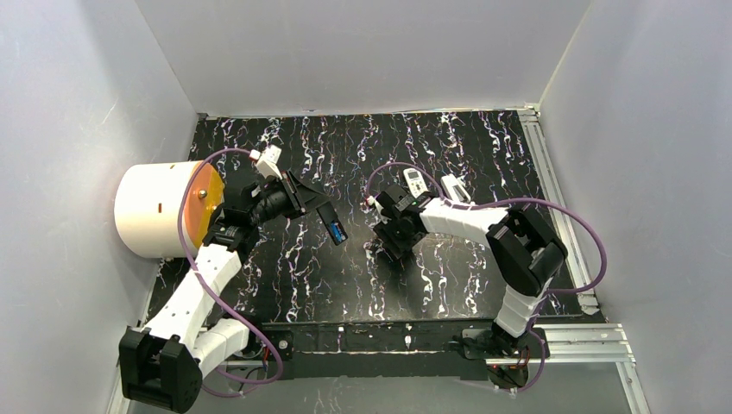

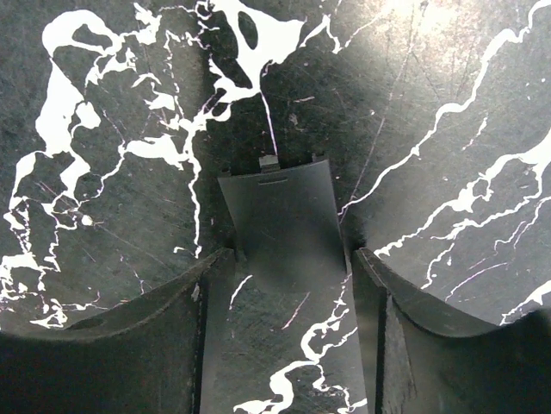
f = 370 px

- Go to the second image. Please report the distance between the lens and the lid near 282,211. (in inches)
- 5.3 inches
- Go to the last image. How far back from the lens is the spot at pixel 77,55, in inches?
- 4.6 inches
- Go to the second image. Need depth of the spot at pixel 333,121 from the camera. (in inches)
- 4.7 inches
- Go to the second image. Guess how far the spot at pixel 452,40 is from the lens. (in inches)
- 4.1 inches
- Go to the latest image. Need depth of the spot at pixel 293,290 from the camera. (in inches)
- 6.2 inches
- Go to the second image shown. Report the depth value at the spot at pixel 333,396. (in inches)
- 8.1 inches
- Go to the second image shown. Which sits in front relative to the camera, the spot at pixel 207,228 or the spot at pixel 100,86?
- the spot at pixel 100,86
